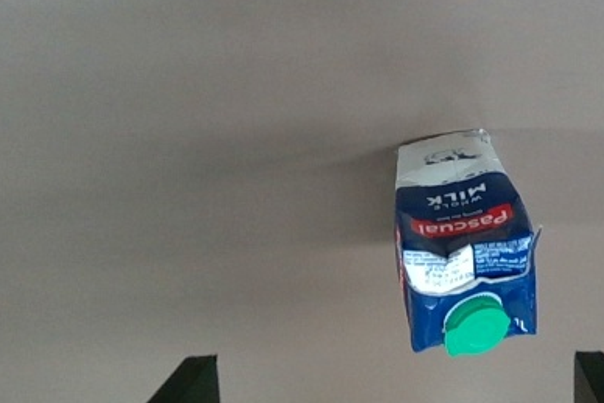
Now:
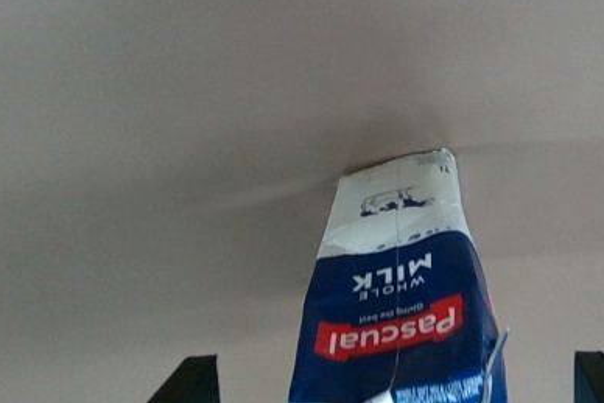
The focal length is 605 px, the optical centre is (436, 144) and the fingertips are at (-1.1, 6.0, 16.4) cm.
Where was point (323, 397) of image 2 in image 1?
[424, 248]
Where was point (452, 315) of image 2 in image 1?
[504, 214]
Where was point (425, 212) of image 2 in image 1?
[476, 161]
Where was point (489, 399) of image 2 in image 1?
[529, 265]
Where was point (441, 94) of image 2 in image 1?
[482, 88]
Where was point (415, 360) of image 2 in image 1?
[482, 235]
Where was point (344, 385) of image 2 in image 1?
[436, 244]
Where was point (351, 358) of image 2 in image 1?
[435, 236]
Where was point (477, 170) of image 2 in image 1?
[507, 148]
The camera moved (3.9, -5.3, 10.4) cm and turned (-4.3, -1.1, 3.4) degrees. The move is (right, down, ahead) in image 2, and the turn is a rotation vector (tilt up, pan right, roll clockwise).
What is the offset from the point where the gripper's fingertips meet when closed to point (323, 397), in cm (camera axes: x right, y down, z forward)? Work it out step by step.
Same point in image 1: (424, 248)
Lens distortion: small
Corrected for the turn = (424, 248) rotated by (4.3, 1.1, -3.4) degrees = (440, 202)
Disparity in y = 202 − 397 = -195 px
Pixels from centre = 202 − 144 = 58 px
Depth = (focal length × move down − pixels from centre × move ahead) / disparity = (605 × (-5.3) − 58 × 10.4) / (-195) = (-3206.5 − 603.2) / (-195) = -3809.7 / (-195) = 19.5 cm
Right of the camera = (x − centre x) × depth / focal length = (323 − 436) × 19.5 / 605 = -3.6 cm
Down from the camera = (y − centre y) × depth / focal length = (397 − 144) × 19.5 / 605 = 8.2 cm
From the fingertips = (right, down, depth) − fingertips = (-3.6, 8.2, 19.5) − (-1.1, 6.0, 16.4) = (-2.5, 2.2, 3.1) cm
Between the fingers? no
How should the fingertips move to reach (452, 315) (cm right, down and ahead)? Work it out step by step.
Same point in image 1: (504, 214)
Lens distortion: small
Corrected for the turn = (504, 214) rotated by (4.3, 1.1, -3.4) degrees = (518, 164)
Disparity in y = 164 − 315 = -151 px
Pixels from centre = 164 − 144 = 20 px
Depth = (focal length × move down − pixels from centre × move ahead) / disparity = (605 × (-5.3) − 20 × 10.4) / (-151) = (-3206.5 − 208) / (-151) = -3414.5 / (-151) = 22.6 cm
Right of the camera = (x − centre x) × depth / focal length = (452 − 436) × 22.6 / 605 = 0.6 cm
Down from the camera = (y − centre y) × depth / focal length = (315 − 144) × 22.6 / 605 = 6.4 cm
From the fingertips = (right, down, depth) − fingertips = (0.6, 6.4, 22.6) − (-1.1, 6.0, 16.4) = (1.7, 0.4, 6.2) cm
Between the fingers? no
